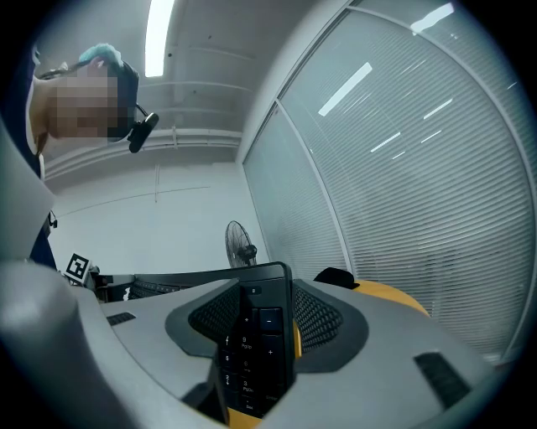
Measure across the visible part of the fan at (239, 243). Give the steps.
True span ≈ 29.1 cm
Edges: (225, 245), (250, 242)
Span in pixels = sqrt((250 - 225)^2 + (245 - 242)^2) = 25 px
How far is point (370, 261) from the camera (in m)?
0.590
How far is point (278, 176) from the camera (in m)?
1.212
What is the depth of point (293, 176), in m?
1.040
